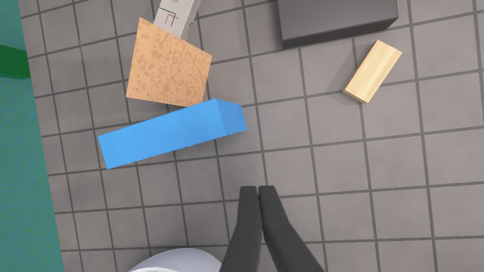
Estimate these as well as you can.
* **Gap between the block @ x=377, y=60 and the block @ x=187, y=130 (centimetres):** 8.7 centimeters
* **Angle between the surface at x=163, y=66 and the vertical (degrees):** 15°
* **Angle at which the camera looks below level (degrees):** 78°
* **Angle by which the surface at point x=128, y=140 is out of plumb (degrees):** 90°
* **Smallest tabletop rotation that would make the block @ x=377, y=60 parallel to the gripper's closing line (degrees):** 58°
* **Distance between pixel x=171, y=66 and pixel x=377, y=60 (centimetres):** 15.9 centimeters
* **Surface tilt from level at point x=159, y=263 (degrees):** 87°
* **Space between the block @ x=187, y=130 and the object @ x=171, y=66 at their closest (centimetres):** 0.7 centimeters
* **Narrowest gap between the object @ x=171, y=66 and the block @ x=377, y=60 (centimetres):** 12.0 centimeters
